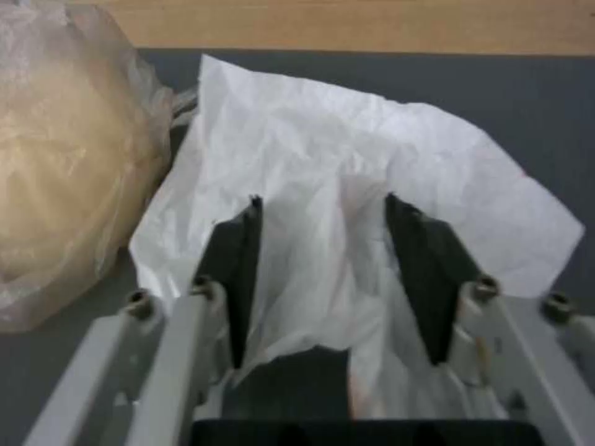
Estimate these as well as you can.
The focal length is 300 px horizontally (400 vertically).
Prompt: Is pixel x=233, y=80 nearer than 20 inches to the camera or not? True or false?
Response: True

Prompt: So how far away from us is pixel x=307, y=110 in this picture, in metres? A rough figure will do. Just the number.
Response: 0.16

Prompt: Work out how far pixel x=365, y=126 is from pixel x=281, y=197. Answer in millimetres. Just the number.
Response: 53

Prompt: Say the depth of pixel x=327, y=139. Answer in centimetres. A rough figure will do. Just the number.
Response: 16

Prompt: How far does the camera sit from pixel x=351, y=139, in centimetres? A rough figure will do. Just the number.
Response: 16

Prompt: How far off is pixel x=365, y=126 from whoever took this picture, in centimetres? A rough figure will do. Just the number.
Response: 16

